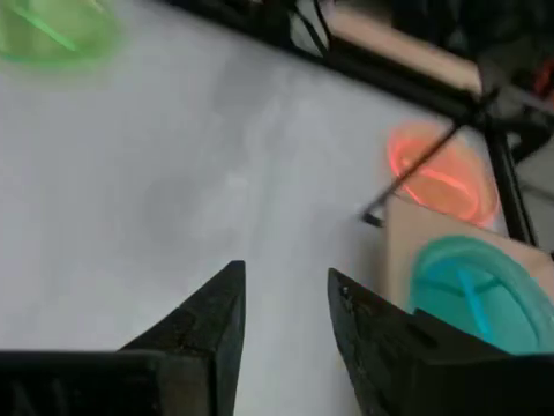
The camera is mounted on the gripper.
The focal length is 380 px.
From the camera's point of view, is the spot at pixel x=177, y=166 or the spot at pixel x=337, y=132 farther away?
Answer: The spot at pixel x=337, y=132
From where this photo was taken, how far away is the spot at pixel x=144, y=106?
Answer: 37.1 centimeters
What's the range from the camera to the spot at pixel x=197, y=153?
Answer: 36.6 centimeters
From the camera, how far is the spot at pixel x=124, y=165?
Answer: 32.9 centimeters
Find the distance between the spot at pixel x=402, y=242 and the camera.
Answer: 33.8 centimeters
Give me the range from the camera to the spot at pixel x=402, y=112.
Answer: 52.8 centimeters
